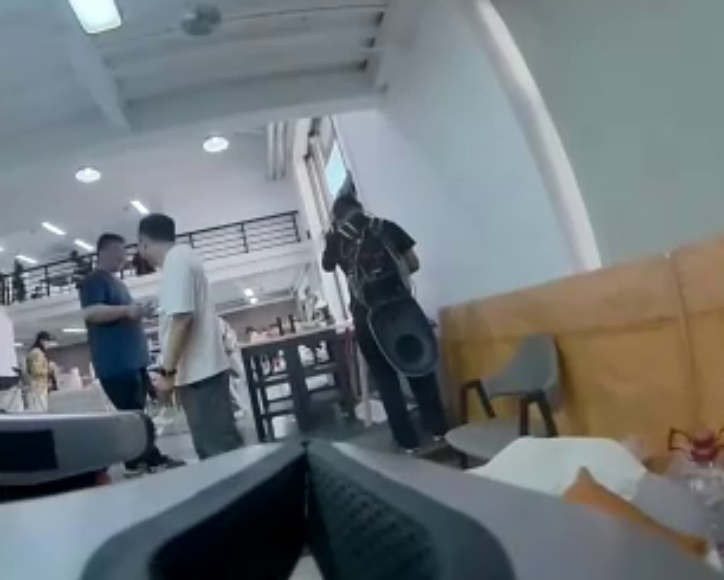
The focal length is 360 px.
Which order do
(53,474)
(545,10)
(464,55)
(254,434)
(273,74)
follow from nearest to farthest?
1. (53,474)
2. (545,10)
3. (464,55)
4. (273,74)
5. (254,434)

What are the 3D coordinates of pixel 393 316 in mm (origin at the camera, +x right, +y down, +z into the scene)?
(184, 149, 2054)

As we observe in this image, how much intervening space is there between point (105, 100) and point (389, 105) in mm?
2062

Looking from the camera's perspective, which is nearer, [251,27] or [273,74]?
[251,27]

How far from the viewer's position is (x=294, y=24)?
6.280ft

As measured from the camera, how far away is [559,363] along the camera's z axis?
154.1cm

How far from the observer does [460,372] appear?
7.830 feet

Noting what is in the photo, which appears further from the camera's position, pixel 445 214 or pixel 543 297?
pixel 445 214

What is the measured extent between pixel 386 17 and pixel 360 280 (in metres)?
1.781

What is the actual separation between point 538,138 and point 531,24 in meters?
0.572

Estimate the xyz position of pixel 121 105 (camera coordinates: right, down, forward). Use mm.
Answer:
(-1606, -1265, 1900)

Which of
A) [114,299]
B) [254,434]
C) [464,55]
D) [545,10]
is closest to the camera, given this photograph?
[545,10]

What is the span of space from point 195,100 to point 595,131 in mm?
2466

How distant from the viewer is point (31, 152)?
6.026 ft

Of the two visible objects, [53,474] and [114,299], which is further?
[114,299]

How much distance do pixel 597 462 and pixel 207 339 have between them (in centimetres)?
154.2

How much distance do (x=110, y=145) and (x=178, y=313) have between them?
5.274 ft

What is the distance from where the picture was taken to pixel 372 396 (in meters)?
2.602

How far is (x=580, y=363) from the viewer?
1.417 metres

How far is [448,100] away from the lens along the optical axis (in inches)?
76.13

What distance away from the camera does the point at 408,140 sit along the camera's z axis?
2492 mm

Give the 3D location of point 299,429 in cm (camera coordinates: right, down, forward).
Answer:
(-50.0, 117.7, 286.4)

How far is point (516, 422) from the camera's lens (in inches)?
62.49
